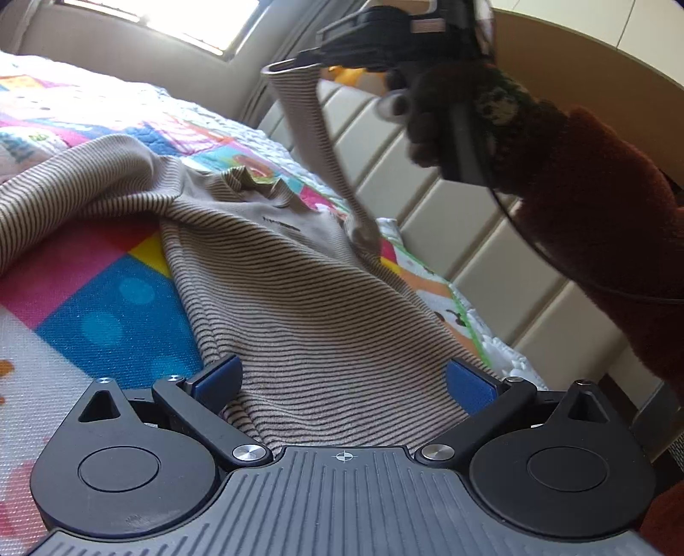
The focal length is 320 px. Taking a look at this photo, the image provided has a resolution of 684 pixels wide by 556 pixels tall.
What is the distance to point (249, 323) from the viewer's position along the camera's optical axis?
7.09 inches

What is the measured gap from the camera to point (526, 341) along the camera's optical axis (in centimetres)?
53.0

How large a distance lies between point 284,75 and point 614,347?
0.651 metres

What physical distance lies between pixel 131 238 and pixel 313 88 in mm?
185

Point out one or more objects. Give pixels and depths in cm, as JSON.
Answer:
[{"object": "mat", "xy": [98, 300], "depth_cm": 13.1}, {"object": "sweater", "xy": [299, 291], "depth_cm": 23.4}]

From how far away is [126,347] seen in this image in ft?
0.403

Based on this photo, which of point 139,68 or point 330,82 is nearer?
point 330,82

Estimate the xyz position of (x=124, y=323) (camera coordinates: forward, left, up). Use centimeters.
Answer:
(13.2, 11.1, -2.1)

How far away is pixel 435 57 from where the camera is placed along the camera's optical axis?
191 mm

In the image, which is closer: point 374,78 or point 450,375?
point 450,375

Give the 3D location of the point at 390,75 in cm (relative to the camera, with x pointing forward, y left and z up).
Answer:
(23.0, -4.0, 17.6)

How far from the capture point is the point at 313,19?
159.5 centimetres

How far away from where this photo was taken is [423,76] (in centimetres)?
19.6

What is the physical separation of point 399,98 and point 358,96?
846 mm

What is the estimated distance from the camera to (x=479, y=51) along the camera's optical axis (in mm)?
184

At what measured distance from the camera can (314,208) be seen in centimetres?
55.0

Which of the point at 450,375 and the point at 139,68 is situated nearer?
the point at 450,375

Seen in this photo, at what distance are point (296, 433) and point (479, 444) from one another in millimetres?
94
